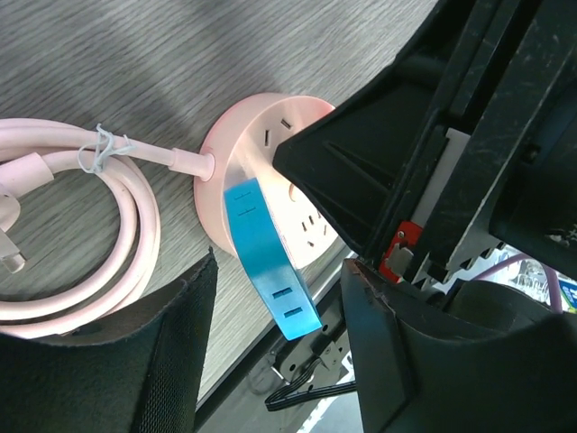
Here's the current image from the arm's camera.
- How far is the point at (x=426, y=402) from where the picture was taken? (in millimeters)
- Roughly 66mm from the viewpoint.
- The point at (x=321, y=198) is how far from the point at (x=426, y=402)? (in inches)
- 3.8in or so.
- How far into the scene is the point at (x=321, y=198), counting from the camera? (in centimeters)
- The point at (x=321, y=198) sits about 15.0cm away.
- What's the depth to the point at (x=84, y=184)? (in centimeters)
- That's 15.3cm.
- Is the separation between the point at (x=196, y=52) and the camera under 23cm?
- Yes.
